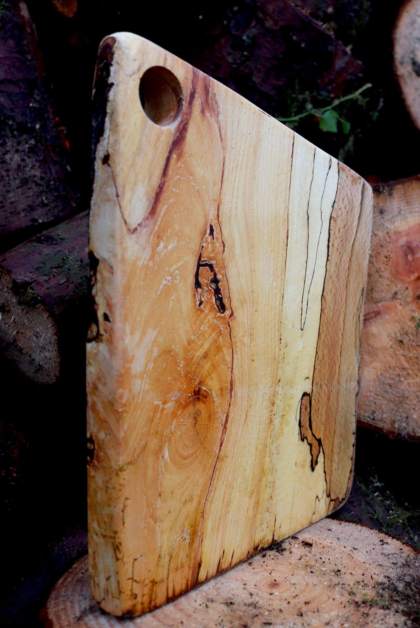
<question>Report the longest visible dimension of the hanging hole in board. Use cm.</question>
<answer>It's 3 centimeters long.</answer>
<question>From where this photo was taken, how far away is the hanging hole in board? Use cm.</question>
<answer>I'd estimate 32 centimeters.</answer>
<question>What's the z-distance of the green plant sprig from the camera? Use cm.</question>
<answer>About 58 centimeters.</answer>
